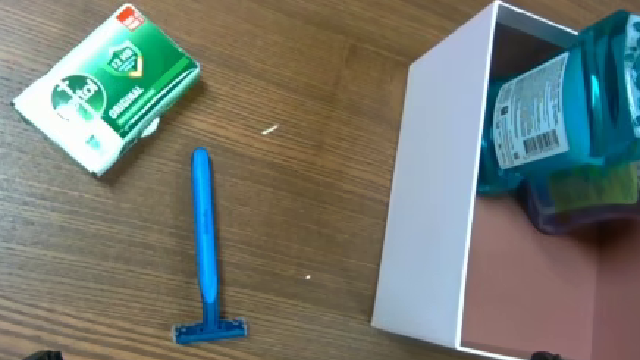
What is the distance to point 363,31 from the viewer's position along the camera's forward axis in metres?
0.35

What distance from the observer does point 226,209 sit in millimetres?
293

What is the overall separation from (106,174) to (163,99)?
5.6cm

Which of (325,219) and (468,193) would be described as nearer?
(468,193)

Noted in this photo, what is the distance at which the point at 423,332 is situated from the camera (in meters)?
0.25

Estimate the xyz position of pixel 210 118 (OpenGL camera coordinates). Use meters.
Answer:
(-0.069, 0.039, -0.300)

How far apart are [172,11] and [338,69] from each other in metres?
0.12

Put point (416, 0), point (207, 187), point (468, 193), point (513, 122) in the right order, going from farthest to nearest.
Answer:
point (416, 0), point (513, 122), point (207, 187), point (468, 193)

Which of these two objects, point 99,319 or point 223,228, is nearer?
point 99,319

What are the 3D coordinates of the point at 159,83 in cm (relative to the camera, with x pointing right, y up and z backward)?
(-9.0, 5.4, -26.6)

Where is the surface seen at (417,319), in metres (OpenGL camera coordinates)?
(0.053, -0.077, -0.261)

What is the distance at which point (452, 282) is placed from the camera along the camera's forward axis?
0.24 m

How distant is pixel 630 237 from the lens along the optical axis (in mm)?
365

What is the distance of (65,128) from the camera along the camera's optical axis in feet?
0.81

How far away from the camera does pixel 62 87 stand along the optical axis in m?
0.25

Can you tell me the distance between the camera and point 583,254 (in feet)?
1.25

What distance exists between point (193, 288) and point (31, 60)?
0.16m

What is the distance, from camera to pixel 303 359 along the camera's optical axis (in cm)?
29.2

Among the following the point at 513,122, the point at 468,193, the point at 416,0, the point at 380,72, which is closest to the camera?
the point at 468,193

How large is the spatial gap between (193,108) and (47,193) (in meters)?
0.10

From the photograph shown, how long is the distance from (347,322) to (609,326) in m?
0.21

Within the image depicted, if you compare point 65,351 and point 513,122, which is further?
point 513,122

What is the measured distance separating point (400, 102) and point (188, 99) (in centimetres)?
14.9
